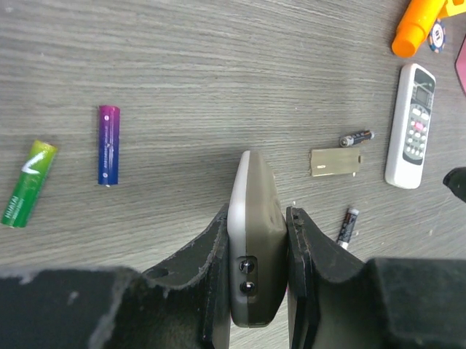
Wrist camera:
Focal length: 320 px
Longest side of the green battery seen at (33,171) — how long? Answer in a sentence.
It measures roughly 0.042 m.
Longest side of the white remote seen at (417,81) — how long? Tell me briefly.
around 0.134 m
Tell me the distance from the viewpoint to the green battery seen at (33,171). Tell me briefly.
0.151 m.
